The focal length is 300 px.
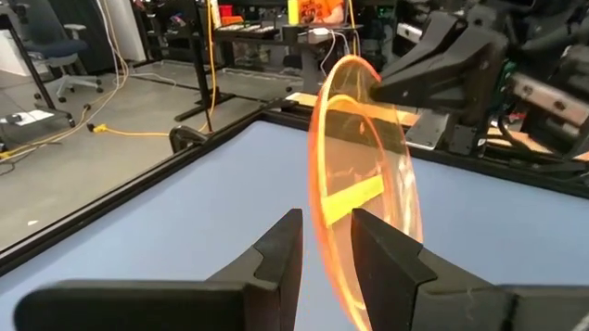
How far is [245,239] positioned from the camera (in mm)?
339

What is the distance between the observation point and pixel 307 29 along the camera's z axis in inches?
77.75

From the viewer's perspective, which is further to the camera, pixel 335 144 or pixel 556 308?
pixel 335 144

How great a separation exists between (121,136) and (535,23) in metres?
2.772

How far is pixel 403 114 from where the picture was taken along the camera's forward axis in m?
0.582

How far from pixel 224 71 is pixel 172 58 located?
989 mm

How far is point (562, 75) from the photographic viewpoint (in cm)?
17.0

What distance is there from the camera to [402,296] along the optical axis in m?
0.064

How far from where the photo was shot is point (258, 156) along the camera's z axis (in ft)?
1.635

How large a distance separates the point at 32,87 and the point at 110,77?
2.722ft

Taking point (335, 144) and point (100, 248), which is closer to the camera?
point (335, 144)

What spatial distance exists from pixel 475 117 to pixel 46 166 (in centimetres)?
266.2

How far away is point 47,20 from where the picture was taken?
3.177 metres

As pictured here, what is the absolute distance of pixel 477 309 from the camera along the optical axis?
42mm

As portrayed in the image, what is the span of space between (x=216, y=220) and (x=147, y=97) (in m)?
3.345

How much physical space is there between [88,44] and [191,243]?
169.87 inches

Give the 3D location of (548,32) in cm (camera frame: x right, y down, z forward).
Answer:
(16.1, -8.4, 18.7)

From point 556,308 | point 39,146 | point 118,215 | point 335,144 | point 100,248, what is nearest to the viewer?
point 556,308

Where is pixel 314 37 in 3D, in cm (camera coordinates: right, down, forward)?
(12.9, -80.7, 189.4)

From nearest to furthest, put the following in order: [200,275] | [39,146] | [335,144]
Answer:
[335,144], [200,275], [39,146]

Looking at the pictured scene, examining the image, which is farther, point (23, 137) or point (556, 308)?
point (23, 137)

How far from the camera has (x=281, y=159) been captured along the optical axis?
1.596 feet

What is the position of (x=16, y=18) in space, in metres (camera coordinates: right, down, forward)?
(-2.728, -1.446, 2.970)
